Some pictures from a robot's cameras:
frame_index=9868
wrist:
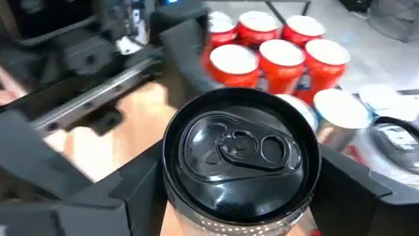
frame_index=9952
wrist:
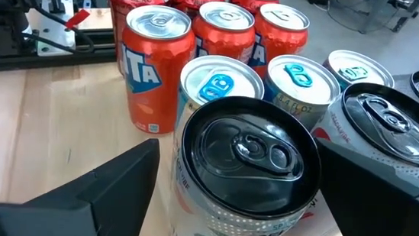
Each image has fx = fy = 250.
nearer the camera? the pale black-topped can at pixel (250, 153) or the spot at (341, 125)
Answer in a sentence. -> That would be the pale black-topped can at pixel (250, 153).
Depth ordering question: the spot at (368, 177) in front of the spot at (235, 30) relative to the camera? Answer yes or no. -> Yes.
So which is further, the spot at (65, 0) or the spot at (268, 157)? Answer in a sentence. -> I think the spot at (65, 0).
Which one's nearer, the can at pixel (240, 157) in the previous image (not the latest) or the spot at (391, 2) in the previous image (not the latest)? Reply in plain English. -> The can at pixel (240, 157) in the previous image (not the latest), it seems.
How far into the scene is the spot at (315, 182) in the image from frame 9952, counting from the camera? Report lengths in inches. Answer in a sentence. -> The camera is 3.5 inches from the spot at (315, 182) in the image from frame 9952.
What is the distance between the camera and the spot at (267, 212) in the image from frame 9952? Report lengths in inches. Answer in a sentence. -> The depth is 3.3 inches.
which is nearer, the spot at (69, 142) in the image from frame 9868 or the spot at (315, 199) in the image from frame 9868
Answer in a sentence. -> The spot at (315, 199) in the image from frame 9868 is closer.
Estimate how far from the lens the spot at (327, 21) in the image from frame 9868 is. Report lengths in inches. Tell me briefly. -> Roughly 105.4 inches from the viewpoint.
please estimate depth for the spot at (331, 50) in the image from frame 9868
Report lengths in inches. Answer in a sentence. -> I'd estimate 12.7 inches.
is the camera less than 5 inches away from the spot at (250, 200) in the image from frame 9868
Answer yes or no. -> Yes.
